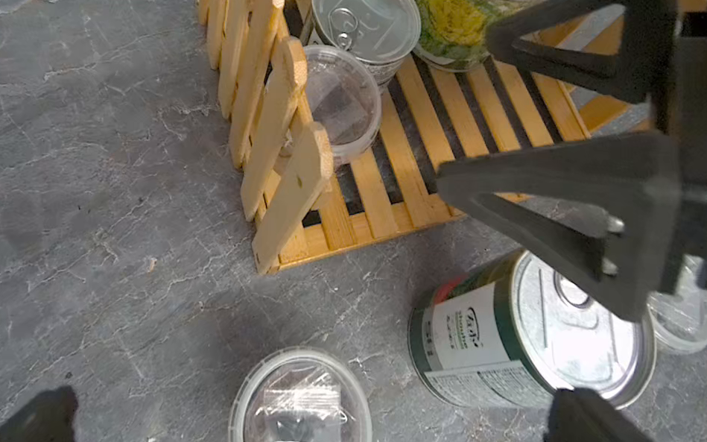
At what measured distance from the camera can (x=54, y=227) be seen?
11.58 inches

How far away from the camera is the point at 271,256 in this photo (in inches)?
11.19

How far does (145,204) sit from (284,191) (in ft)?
0.437

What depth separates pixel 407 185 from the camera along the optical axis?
35.8 cm

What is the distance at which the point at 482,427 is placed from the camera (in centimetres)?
34.8

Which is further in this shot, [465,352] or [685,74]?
[465,352]

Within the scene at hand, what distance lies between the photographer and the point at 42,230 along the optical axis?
292 mm

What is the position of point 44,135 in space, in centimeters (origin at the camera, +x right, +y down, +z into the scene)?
(-20.3, -5.3, 30.5)

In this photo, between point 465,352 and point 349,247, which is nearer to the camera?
point 465,352

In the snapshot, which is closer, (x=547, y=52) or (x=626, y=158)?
(x=626, y=158)

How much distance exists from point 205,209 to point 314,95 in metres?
0.107

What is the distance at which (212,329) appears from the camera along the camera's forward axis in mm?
309

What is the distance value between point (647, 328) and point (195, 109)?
0.290 meters

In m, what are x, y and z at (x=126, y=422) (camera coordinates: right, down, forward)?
(-0.126, 0.101, 0.282)

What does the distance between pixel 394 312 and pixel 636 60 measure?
0.653ft

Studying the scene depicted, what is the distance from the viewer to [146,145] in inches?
12.77

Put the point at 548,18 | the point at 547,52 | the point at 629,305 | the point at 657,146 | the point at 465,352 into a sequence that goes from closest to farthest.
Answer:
the point at 657,146 < the point at 629,305 < the point at 548,18 < the point at 547,52 < the point at 465,352

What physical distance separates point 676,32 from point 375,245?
8.15 inches

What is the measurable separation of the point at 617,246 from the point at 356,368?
19.5 cm

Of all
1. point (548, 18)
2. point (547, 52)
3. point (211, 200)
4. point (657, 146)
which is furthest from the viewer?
point (211, 200)

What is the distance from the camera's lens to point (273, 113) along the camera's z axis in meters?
0.221

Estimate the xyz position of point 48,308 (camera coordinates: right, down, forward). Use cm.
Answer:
(-17.7, 4.6, 28.3)

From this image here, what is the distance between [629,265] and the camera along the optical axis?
17.3cm
